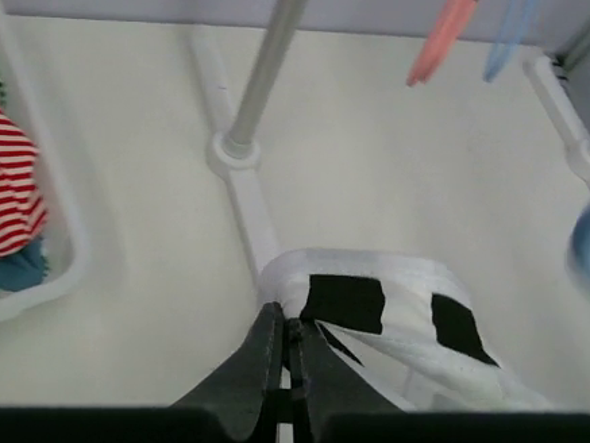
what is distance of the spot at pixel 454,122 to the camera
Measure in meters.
Around 0.740 m.
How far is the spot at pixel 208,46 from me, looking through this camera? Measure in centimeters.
Maybe 66.9 cm.
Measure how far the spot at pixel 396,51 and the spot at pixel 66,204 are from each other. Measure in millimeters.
My estimate is 541 mm.
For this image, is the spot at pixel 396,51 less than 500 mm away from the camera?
nope
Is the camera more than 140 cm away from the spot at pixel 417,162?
nope
